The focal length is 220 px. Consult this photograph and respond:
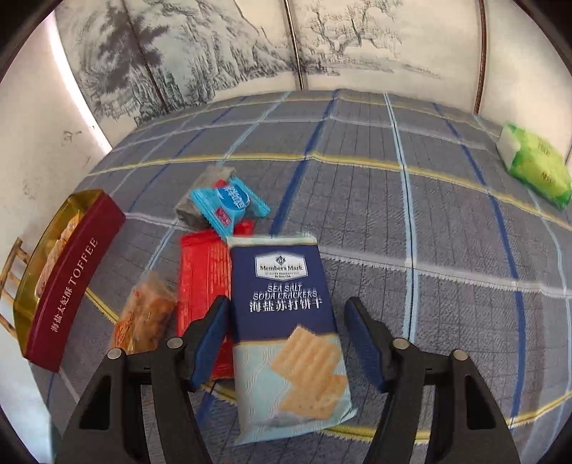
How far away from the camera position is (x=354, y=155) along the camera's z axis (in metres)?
0.213

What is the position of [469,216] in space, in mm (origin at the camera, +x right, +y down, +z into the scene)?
(162, -23, 144)

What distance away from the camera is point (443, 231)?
14.2 cm

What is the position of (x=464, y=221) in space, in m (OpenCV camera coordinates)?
(0.152, -0.017, 0.143)

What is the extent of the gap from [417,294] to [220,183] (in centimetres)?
17.1

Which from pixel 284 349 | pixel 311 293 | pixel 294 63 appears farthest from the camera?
pixel 294 63

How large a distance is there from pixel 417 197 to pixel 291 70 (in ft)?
1.733

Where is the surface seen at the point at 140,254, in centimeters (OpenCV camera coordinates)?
(-14.3, 1.2, 18.1)

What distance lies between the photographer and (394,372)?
2.39 inches

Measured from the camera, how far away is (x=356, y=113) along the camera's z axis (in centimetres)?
28.3

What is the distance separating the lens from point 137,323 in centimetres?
11.0

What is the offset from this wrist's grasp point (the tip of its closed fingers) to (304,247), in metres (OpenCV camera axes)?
(0.010, -0.033, 0.008)

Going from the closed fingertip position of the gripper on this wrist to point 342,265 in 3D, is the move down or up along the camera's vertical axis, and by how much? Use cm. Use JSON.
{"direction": "up", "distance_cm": 2.1}

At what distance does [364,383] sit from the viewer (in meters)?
0.096

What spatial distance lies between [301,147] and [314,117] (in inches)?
3.76

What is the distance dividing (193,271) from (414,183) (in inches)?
7.99

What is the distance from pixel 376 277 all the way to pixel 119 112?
1.071 meters

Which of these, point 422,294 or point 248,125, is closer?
point 422,294

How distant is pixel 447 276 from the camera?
121 millimetres

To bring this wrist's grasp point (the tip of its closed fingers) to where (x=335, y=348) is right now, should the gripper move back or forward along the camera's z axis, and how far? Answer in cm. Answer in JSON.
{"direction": "back", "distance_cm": 2.9}

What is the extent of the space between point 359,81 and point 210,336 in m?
0.610

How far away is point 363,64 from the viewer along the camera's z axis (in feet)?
1.270

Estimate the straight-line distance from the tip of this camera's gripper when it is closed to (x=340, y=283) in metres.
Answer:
0.035

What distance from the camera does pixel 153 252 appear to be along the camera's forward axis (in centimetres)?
17.9

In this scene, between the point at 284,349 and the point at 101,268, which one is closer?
the point at 284,349

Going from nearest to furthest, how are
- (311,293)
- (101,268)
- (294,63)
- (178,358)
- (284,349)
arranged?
1. (178,358)
2. (284,349)
3. (311,293)
4. (101,268)
5. (294,63)

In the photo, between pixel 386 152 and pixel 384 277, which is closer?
pixel 384 277
